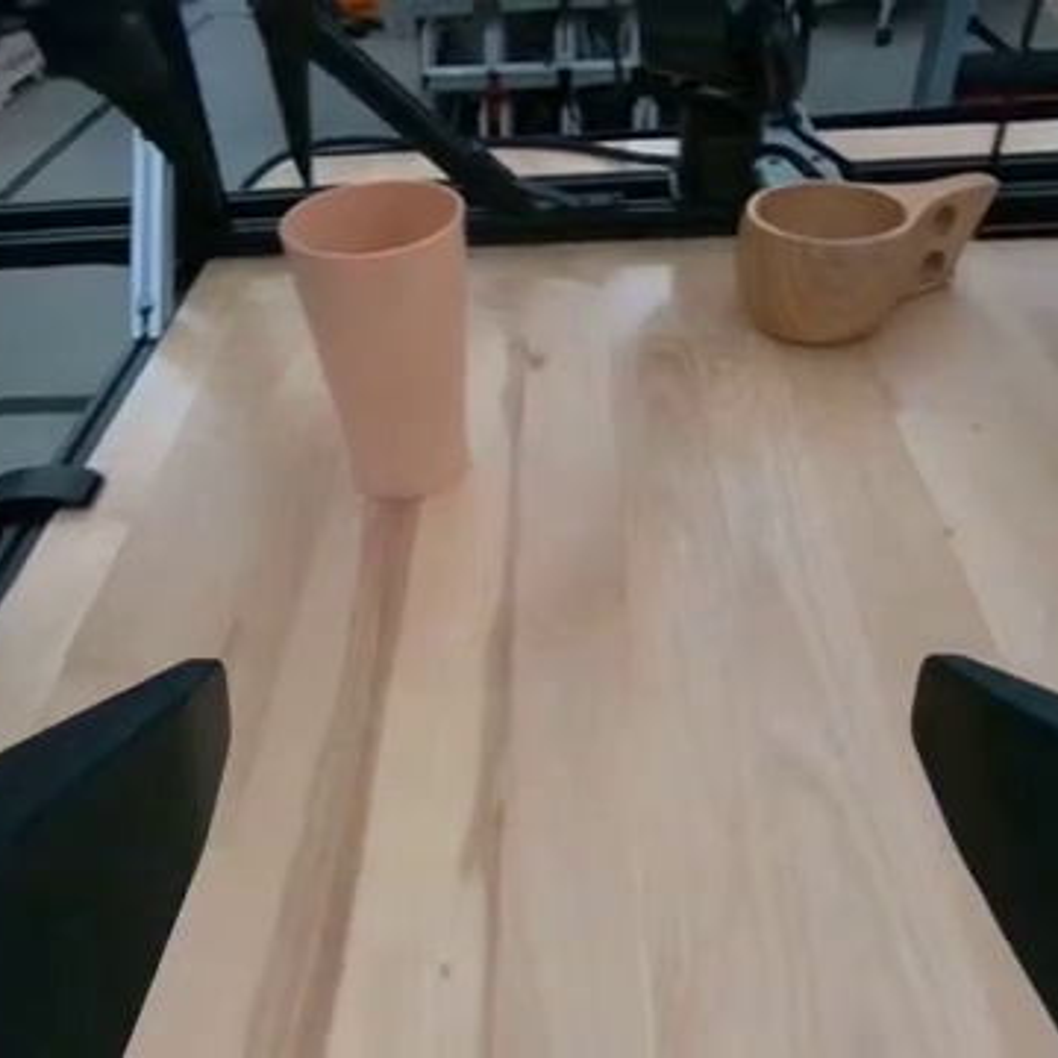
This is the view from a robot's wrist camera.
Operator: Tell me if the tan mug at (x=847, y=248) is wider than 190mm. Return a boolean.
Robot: false
